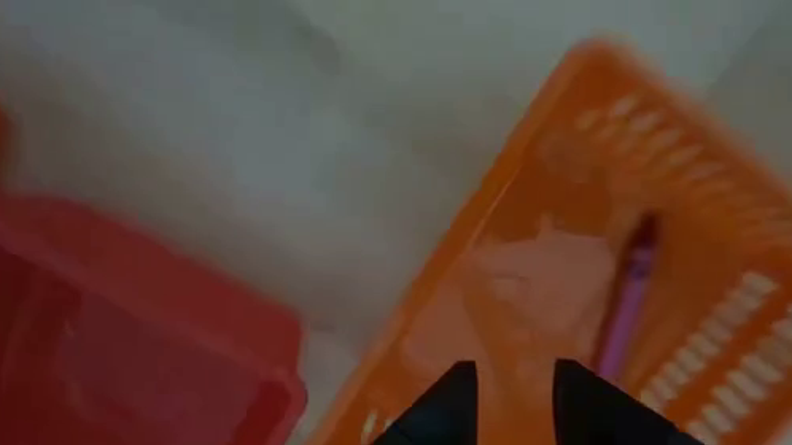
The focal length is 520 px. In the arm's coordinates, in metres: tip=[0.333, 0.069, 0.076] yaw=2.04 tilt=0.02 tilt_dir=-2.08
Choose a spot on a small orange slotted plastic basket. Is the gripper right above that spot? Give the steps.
Small orange slotted plastic basket: at (749, 272)
Where the gripper would land: (501, 266)
Offset right in the picture ~ 0.088 m
Offset up in the picture ~ -0.002 m
Picture right, in the arm's axes = (cos(yaw), sin(yaw)) = (cos(2.04), sin(2.04)) = (-0.452, 0.892)
Picture up, in the arm's axes = (-sin(yaw), cos(yaw)) = (-0.892, -0.452)
Move = offset right * picture right + offset up * picture up = 0.088 * (-0.452, 0.892) + (-0.002) * (-0.892, -0.452) = (-0.038, 0.079) m
Target = tip + move = (0.333, 0.069) + (-0.038, 0.079) = (0.295, 0.148) m
Length of the move = sqrt((-0.038)**2 + 0.079**2) = 0.088 m
Lined up (within 0.02 m)? 0.088 >= 0.02, so no
